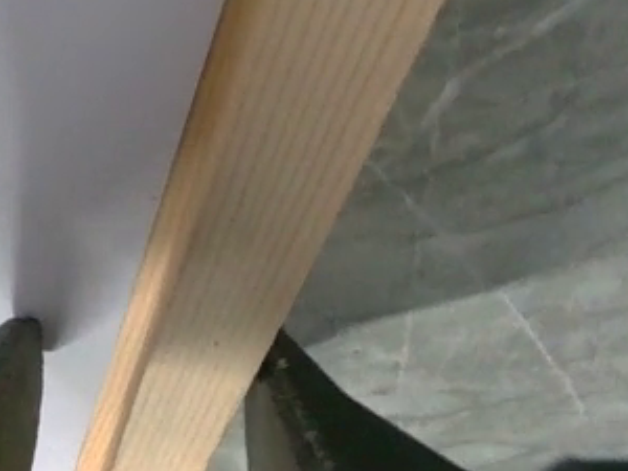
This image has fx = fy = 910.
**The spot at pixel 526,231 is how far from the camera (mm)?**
131

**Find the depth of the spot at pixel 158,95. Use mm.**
111

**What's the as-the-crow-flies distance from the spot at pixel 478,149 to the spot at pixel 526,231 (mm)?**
17

